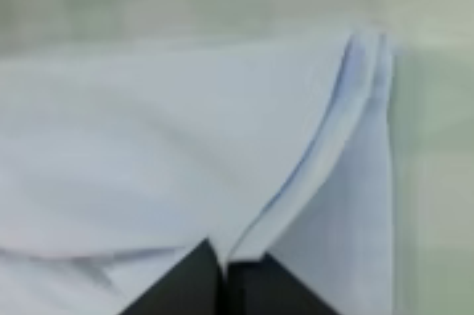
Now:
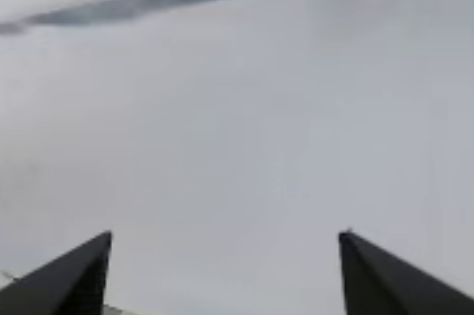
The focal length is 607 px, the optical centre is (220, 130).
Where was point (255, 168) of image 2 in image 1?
out of view
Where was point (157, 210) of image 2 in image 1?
out of view
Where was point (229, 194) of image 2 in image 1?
out of view
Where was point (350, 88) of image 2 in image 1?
out of view
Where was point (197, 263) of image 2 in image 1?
out of view
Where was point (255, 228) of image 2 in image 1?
out of view
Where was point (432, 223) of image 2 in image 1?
out of view
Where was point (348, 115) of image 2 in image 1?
out of view
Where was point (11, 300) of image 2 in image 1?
on the gripper
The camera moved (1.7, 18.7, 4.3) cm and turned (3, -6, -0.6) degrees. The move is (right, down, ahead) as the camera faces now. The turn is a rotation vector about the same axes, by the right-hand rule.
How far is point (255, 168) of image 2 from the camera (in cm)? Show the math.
In image 1: out of view, so can't triangulate
Depth ≈ 31.1 cm
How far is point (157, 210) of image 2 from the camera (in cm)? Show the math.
In image 1: out of view, so can't triangulate
Depth ≈ 36.9 cm
